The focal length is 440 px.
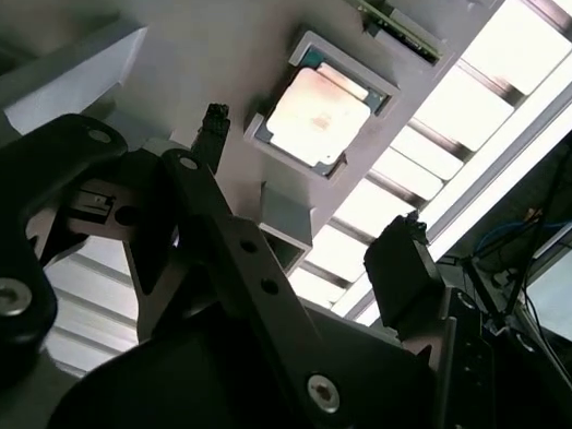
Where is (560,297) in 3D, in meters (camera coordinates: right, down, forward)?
(0.811, 0.245, 1.287)

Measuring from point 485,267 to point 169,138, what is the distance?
4.343 feet

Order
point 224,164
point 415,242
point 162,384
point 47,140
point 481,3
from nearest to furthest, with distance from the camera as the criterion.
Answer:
point 162,384 → point 47,140 → point 415,242 → point 481,3 → point 224,164

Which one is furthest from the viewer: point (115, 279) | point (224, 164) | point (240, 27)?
point (115, 279)

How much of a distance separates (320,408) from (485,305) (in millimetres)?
1172

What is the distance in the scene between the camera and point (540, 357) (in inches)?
4.04

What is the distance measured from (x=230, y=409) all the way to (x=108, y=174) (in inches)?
2.37

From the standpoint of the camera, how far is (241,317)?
2.94 inches

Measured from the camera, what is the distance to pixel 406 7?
20.7cm

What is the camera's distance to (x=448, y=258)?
1258mm

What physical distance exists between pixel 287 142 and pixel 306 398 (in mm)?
181

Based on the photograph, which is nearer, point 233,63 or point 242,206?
point 233,63

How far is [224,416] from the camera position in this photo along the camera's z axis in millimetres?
62

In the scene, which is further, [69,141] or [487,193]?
[487,193]

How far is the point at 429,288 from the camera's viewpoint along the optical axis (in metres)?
0.123

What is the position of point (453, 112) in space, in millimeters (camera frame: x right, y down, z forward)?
(94, -57, 243)

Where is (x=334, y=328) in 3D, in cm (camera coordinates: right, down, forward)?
(1.0, 2.3, 8.7)

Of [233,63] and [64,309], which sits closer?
[233,63]

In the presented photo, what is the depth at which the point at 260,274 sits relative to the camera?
8.0 cm

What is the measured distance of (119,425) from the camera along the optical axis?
5.4cm

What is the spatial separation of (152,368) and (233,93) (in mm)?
188

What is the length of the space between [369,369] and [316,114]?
16.1 centimetres

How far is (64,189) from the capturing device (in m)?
0.084
